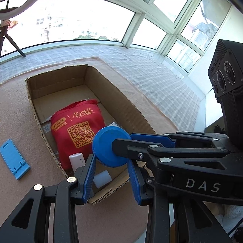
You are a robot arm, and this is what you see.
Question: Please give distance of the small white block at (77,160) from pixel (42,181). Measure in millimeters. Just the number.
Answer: 80

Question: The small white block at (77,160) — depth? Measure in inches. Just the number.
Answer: 5.6

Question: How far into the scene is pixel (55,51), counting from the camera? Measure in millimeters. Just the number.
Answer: 382

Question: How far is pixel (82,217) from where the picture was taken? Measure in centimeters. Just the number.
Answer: 12.8

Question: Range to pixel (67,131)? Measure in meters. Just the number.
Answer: 0.157

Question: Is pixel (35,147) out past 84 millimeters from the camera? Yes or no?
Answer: yes

